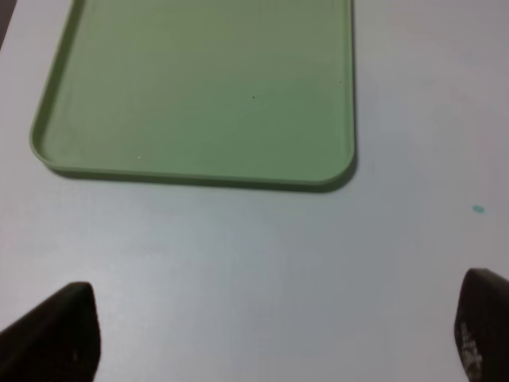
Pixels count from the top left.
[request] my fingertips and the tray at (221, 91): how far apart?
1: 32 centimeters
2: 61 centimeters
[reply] 1
